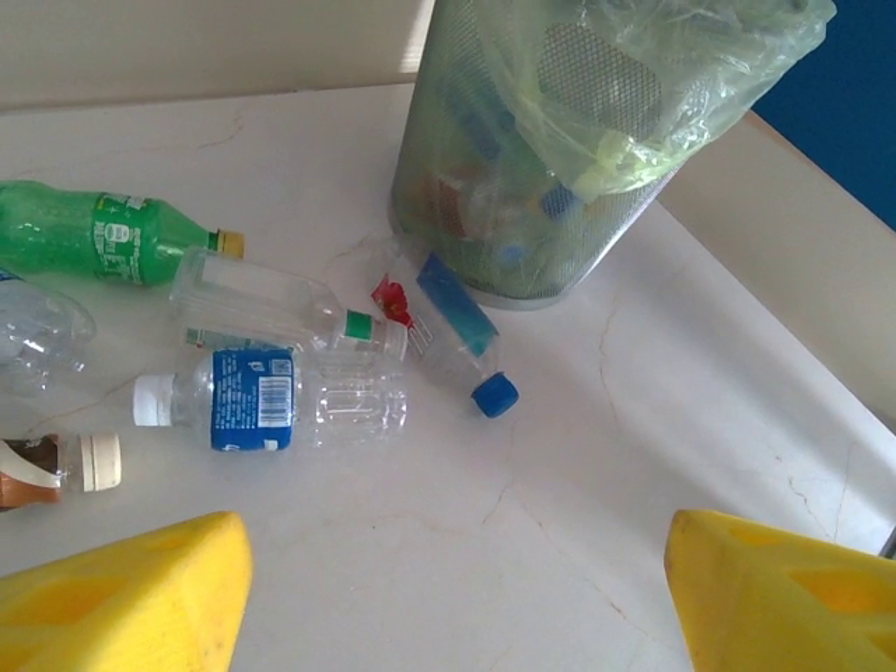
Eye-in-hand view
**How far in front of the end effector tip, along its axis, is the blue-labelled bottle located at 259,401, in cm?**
20.2 cm.

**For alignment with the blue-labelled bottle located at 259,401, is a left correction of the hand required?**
Yes.

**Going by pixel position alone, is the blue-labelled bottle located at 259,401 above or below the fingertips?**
Above.

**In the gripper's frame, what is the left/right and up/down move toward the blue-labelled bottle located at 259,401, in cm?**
Left 11.3 cm; down 10.1 cm.

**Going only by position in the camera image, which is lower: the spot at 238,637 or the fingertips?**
The spot at 238,637.

